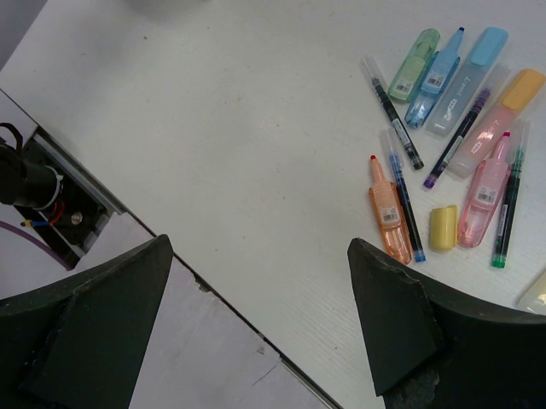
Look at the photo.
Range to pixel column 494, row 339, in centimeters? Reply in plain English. About 5.3 centimeters from the camera.
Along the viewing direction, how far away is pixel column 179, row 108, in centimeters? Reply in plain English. Looks like 45.2 centimeters.
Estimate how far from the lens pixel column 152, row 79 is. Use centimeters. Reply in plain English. Pixel column 152, row 79 sits about 47.6 centimeters away.
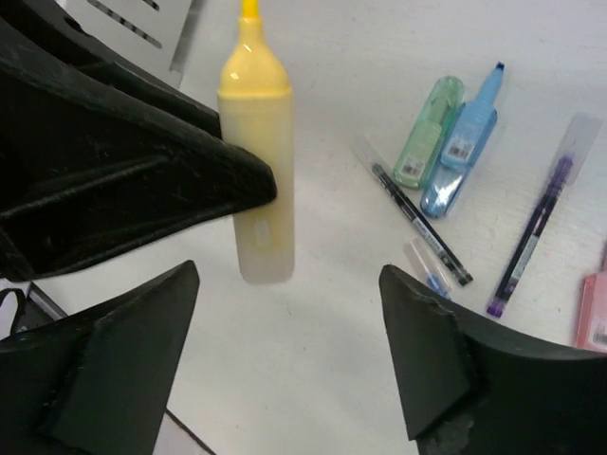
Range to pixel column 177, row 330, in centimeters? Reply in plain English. About 12.9 centimeters from the camera.
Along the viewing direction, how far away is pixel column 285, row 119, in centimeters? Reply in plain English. Looks like 11.8 centimeters.
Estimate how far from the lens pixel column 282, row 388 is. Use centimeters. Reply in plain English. Pixel column 282, row 388 sits about 32.0 centimeters away.
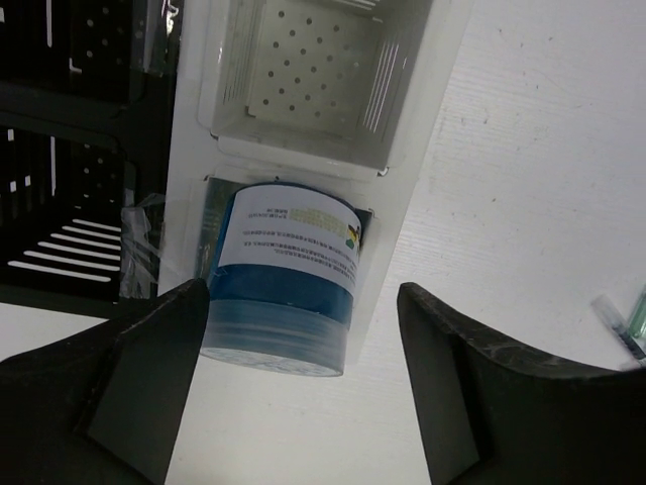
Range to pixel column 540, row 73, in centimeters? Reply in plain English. About 28.2 centimeters from the camera.
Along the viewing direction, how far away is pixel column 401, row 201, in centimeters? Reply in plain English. Looks like 17.8 centimeters.
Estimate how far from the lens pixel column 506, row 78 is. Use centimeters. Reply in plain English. Pixel column 506, row 78 sits about 28.2 centimeters away.
